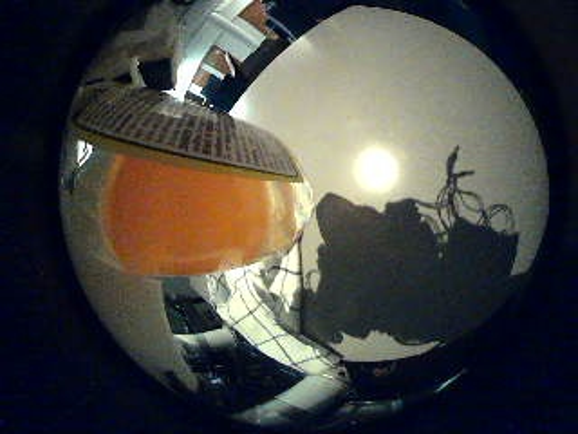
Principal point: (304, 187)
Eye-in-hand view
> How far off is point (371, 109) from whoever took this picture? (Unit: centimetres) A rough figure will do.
16 centimetres or so.
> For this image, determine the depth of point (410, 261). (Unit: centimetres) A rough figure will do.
Its depth is about 10 centimetres.
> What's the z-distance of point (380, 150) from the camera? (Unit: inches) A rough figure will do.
Roughly 6 inches.
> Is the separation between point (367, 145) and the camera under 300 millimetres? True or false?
True
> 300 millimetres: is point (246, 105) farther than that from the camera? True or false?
True
